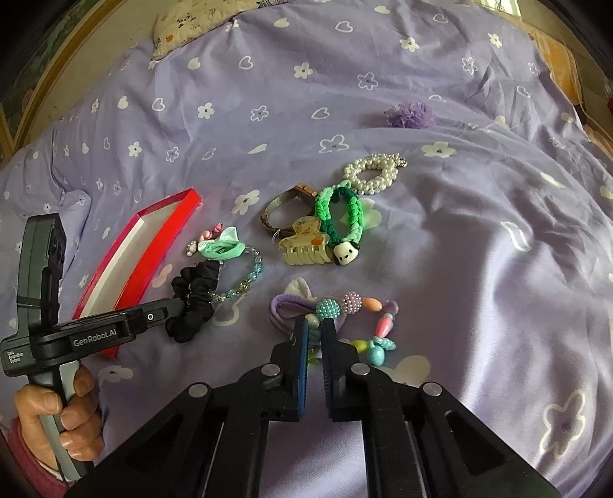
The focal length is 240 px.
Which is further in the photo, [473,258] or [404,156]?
[404,156]

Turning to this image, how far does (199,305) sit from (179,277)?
0.181 feet

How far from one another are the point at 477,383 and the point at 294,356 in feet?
0.294

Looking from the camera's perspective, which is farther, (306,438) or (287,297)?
(287,297)

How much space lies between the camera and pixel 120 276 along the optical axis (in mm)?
311

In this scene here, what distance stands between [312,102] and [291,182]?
28.0 centimetres

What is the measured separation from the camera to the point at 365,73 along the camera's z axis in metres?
0.363

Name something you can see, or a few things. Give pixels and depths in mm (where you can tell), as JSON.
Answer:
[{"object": "patterned pillow", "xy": [191, 23]}, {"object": "purple hair tie", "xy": [287, 310]}, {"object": "purple pom-pom tie", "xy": [410, 114]}, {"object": "colourful bead bracelet", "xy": [367, 306]}, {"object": "purple bedspread", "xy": [478, 249], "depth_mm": 126}]

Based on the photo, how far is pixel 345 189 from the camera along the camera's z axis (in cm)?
21.2

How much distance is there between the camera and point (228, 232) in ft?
0.750

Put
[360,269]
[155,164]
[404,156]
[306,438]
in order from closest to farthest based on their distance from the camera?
[306,438]
[360,269]
[404,156]
[155,164]

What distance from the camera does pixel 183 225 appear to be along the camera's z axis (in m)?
0.320

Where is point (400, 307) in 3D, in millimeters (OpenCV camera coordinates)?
(53, 26, 132)

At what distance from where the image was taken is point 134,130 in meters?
0.425

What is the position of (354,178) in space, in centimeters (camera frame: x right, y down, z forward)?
(4.4, -8.5, 22.6)

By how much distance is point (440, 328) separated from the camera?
0.110 m

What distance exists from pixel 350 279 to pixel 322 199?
83 millimetres

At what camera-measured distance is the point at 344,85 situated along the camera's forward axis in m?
0.392
